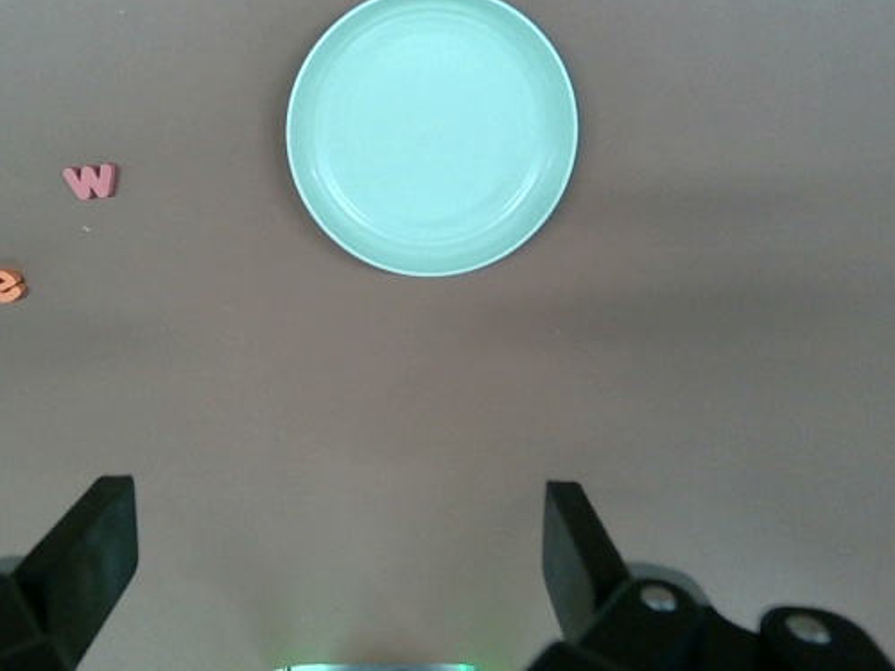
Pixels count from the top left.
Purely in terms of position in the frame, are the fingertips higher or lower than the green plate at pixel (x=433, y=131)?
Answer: In the frame, the fingertips appear lower than the green plate at pixel (x=433, y=131).
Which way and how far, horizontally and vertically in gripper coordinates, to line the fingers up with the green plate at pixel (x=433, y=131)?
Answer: Shift 0.043 metres right and 0.100 metres up.
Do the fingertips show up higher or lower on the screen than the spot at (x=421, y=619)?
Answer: The fingertips are higher in the photo.
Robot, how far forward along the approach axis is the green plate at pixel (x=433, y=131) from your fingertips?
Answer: Roughly 0.342 metres.
